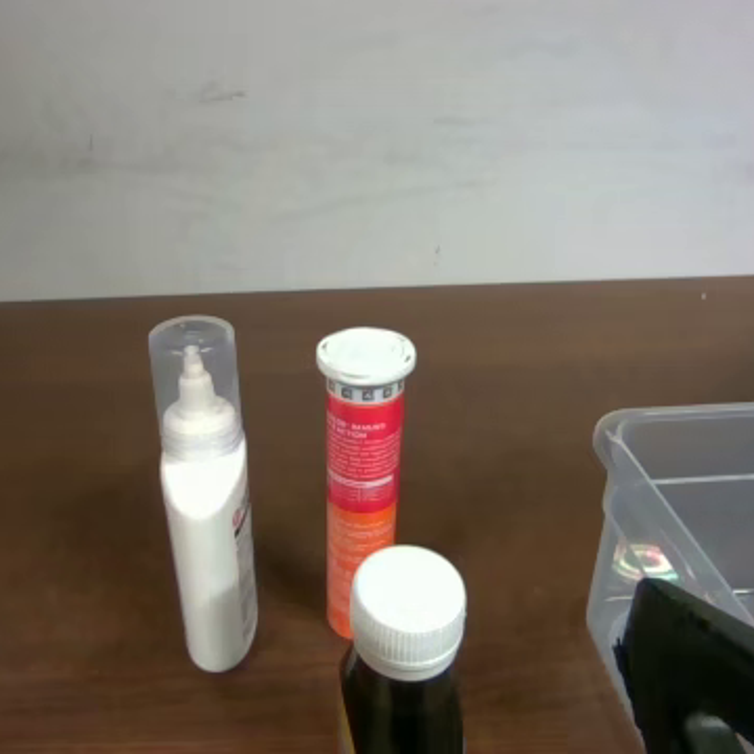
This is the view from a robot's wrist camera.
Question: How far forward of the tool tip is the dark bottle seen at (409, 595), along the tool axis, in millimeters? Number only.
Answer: 62

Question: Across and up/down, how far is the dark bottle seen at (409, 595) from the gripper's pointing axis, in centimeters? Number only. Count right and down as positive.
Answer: [+2.9, +5.5]

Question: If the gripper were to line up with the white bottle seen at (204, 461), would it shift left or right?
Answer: left

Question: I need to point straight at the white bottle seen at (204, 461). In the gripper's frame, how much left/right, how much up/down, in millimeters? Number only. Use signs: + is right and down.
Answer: [-34, +61]

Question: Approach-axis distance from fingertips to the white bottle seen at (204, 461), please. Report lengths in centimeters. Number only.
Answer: 13.4

